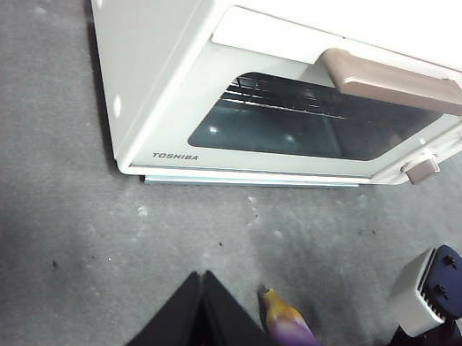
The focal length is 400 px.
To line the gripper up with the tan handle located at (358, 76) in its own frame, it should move 3.5 inches right and 1.9 inches up.
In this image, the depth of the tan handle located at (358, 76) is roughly 9.3 inches.
